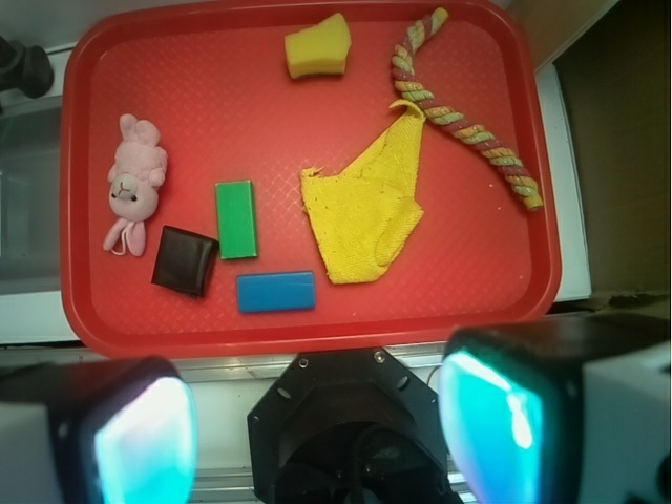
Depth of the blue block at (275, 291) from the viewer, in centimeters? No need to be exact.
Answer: 29 cm
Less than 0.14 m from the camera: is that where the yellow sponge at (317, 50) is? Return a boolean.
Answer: false
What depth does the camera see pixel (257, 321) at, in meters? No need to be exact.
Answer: 0.30 m
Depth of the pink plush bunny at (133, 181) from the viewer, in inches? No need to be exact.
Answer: 11 in
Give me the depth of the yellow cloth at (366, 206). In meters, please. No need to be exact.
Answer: 0.30 m
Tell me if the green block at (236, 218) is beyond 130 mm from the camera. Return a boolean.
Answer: true
